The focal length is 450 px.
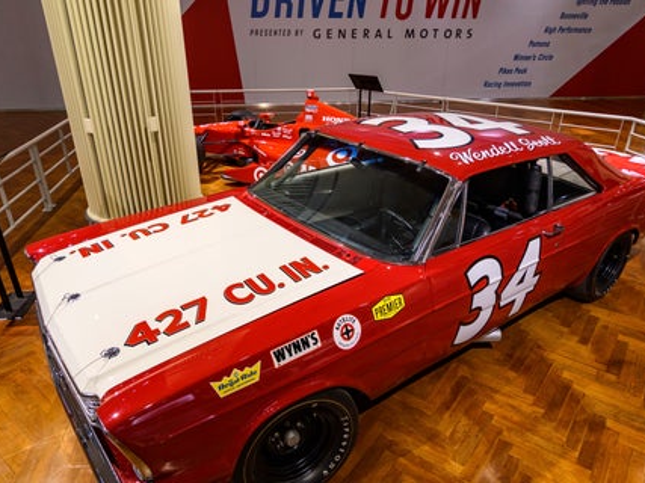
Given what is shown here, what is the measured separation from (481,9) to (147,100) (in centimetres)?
979

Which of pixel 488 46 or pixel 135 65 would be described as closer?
pixel 135 65

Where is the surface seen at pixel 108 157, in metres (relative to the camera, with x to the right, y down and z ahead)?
(-1.74, -0.68, 3.66)

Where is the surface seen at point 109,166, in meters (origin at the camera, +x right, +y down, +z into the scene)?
(-1.74, -0.61, 3.70)

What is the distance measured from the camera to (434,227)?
2.18 meters

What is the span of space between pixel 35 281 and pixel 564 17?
520 inches

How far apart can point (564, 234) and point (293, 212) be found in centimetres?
164

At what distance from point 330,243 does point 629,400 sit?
208 cm

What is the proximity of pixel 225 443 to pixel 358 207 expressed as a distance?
140cm

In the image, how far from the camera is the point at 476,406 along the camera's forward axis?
2599mm

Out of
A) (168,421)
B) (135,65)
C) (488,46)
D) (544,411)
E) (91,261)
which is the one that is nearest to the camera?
(168,421)

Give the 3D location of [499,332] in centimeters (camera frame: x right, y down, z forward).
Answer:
(107, 55, 267)

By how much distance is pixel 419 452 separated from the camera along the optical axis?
2.33 m

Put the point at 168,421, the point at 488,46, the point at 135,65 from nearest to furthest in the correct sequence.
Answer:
the point at 168,421, the point at 135,65, the point at 488,46

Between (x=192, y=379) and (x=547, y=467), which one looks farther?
(x=547, y=467)

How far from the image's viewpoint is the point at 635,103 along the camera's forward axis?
12.2m

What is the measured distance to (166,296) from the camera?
74.2 inches

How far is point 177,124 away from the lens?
3.80 metres

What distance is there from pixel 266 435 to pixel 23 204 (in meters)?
5.00

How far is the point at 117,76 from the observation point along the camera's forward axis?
135 inches

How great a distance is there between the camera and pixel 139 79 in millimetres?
3493

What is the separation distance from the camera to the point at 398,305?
78.0 inches
